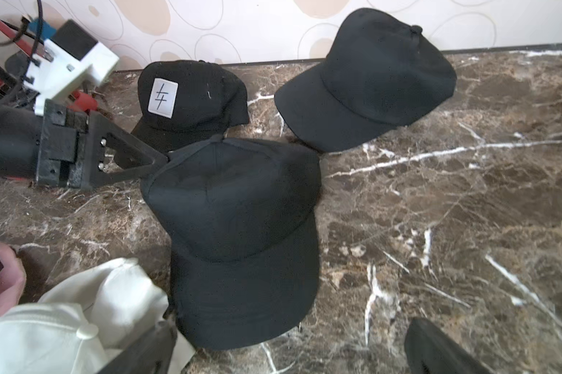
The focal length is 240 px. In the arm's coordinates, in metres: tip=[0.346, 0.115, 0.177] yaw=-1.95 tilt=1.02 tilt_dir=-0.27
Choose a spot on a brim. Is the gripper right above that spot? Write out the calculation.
Brim: pixel (330, 128)
Going straight down, the gripper lands at: (322, 344)
Offset right in the picture ≈ 0.026 m
Offset up in the picture ≈ 0.241 m
Picture right, in the arm's axes = (cos(yaw), sin(yaw)) = (cos(-1.95), sin(-1.95)) = (-0.370, -0.929)
Picture up, in the arm's axes = (-sin(yaw), cos(yaw)) = (0.929, -0.370)
Move = offset right × picture right + offset up × picture up = 0.026 × (-0.370, -0.929) + 0.241 × (0.929, -0.370) = (0.214, -0.113) m
Goal = tip + move = (0.346, 0.115) + (0.214, -0.113) = (0.560, 0.002) m
Length of the move = √(0.214² + (-0.113)²) = 0.242 m
Lined up (within 0.02 m)? 0.242 ≥ 0.02, so no
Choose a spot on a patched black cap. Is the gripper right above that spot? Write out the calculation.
Patched black cap: pixel (193, 96)
Going straight down, the gripper lands at: (322, 344)
Offset right in the picture ≈ -0.169 m
Offset up in the picture ≈ 0.291 m
Picture right, in the arm's axes = (cos(yaw), sin(yaw)) = (cos(-1.95), sin(-1.95)) = (-0.370, -0.929)
Picture up, in the arm's axes = (-sin(yaw), cos(yaw)) = (0.929, -0.370)
Move = offset right × picture right + offset up × picture up = -0.169 × (-0.370, -0.929) + 0.291 × (0.929, -0.370) = (0.333, 0.049) m
Goal = tip + move = (0.346, 0.115) + (0.333, 0.049) = (0.679, 0.164) m
Length of the move = √(0.333² + 0.049²) = 0.337 m
Lined up (within 0.02 m)? 0.337 ≥ 0.02, so no
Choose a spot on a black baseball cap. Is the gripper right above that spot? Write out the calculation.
Black baseball cap: pixel (383, 78)
Going straight down, the gripper lands at: (322, 344)
Offset right in the picture ≈ 0.093 m
Offset up in the picture ≈ 0.259 m
Picture right, in the arm's axes = (cos(yaw), sin(yaw)) = (cos(-1.95), sin(-1.95)) = (-0.370, -0.929)
Picture up, in the arm's axes = (-sin(yaw), cos(yaw)) = (0.929, -0.370)
Move = offset right × picture right + offset up × picture up = 0.093 × (-0.370, -0.929) + 0.259 × (0.929, -0.370) = (0.206, -0.182) m
Goal = tip + move = (0.346, 0.115) + (0.206, -0.182) = (0.552, -0.067) m
Length of the move = √(0.206² + (-0.182)²) = 0.275 m
Lined up (within 0.02 m)? 0.275 ≥ 0.02, so no
